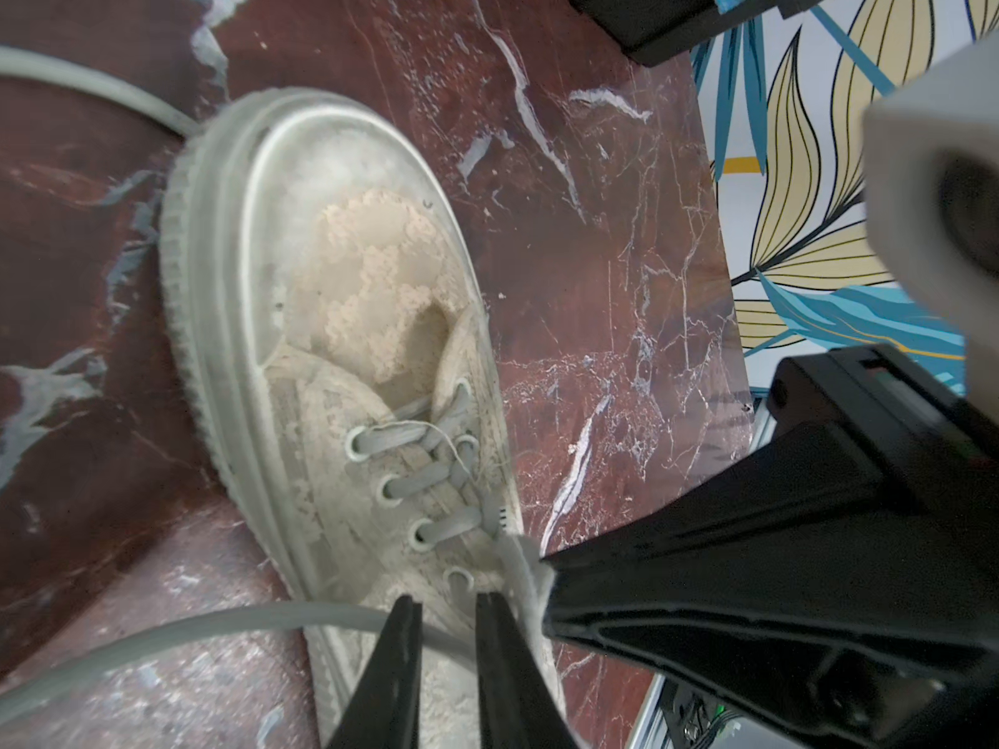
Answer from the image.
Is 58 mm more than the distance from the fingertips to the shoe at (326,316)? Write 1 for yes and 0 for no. 0
